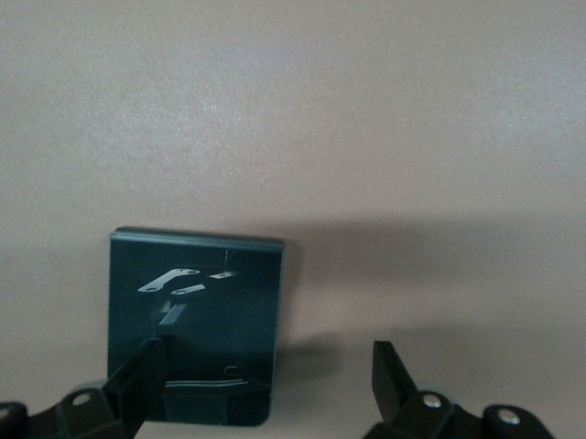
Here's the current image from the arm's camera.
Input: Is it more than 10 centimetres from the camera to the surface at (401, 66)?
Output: yes
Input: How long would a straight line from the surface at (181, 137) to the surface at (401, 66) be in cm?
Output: approximately 10.2 centimetres
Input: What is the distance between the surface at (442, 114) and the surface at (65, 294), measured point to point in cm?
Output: approximately 19.1 centimetres
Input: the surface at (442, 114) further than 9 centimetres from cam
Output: yes
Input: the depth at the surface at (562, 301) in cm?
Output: approximately 16.8 centimetres
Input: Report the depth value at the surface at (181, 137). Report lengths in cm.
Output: approximately 15.7 centimetres
